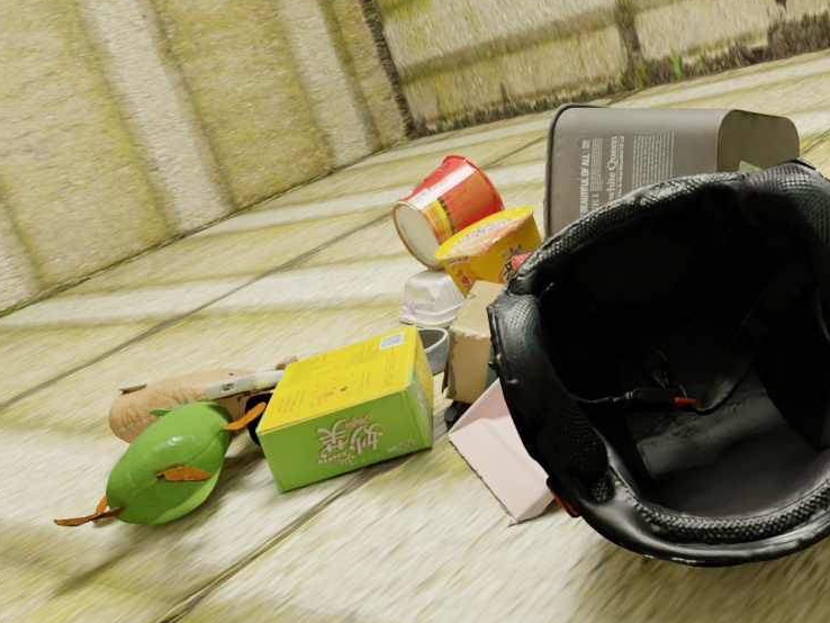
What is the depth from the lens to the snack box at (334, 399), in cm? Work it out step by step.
Edge pixels: (257, 435), (433, 379)
Physical size across the line of sight: about 19.1 cm
Size in pixels = sqrt((433 - 257)^2 + (435 - 379)^2) = 185 px
Focal length: about 1030 px
Distance = focal length * physical size / size in pixels = 1030 * 19.1 / 185 = 106.3 cm
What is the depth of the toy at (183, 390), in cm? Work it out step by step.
Edge pixels: (108, 424), (252, 393)
Physical size across the line of sight: about 17.3 cm
Size in pixels = sqrt((252 - 108)^2 + (424 - 393)^2) = 147 px
Distance = focal length * physical size / size in pixels = 1030 * 17.3 / 147 = 121.2 cm
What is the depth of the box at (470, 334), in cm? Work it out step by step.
Edge pixels: (480, 280), (466, 403)
Physical size across the line of sight: about 12.9 cm
Size in pixels = sqrt((480 - 466)^2 + (403 - 280)^2) = 124 px
Distance = focal length * physical size / size in pixels = 1030 * 12.9 / 124 = 107.2 cm
